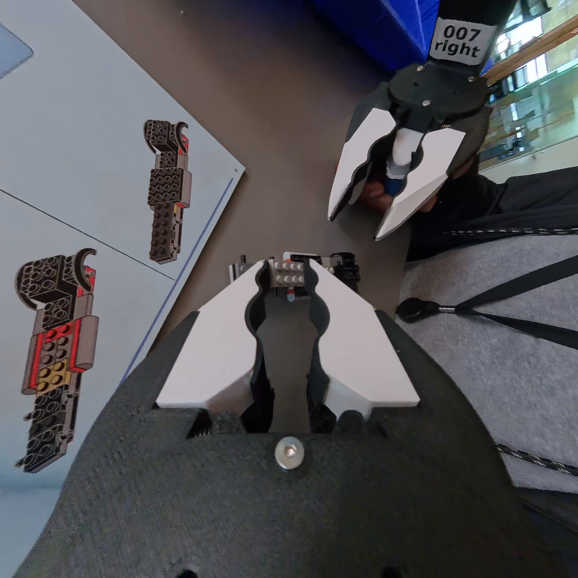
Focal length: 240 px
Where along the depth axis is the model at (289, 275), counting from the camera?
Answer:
15.1 cm
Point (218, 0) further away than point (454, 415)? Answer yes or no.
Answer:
Yes
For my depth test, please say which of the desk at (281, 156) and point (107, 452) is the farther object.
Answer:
The desk at (281, 156)
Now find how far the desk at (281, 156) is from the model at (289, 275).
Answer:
11.4 cm
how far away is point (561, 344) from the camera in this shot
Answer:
21.4 cm
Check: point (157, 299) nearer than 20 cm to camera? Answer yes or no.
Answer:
Yes
